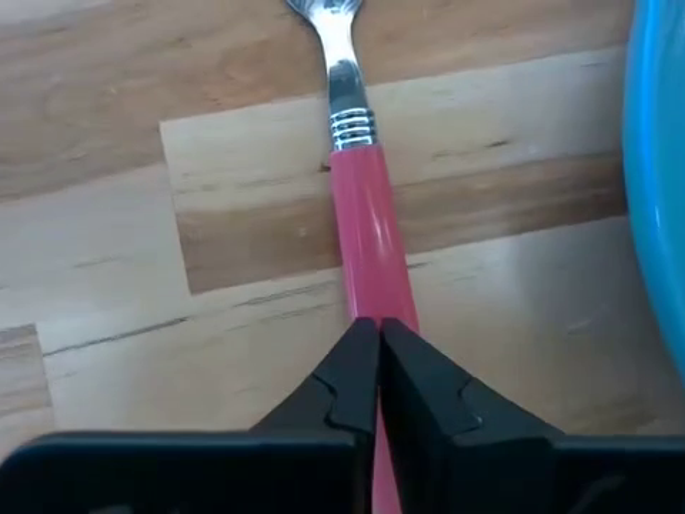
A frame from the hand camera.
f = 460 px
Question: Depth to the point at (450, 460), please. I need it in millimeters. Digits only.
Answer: 59

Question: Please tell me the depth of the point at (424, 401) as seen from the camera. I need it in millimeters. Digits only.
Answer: 68

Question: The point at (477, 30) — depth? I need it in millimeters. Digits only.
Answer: 116

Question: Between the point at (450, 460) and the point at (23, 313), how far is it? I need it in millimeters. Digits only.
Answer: 110

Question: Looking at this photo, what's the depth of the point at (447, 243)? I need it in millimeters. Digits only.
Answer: 118

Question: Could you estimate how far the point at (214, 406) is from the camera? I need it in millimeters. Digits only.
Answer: 117

